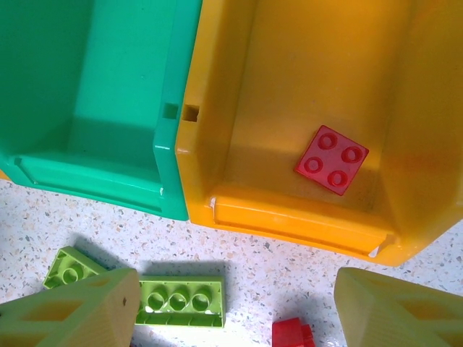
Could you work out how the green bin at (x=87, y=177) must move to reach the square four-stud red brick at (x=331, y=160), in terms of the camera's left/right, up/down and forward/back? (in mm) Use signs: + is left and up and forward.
(-145, +10, -1)
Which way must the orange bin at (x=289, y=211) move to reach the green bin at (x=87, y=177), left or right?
left
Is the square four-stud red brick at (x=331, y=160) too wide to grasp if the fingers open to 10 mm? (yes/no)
yes
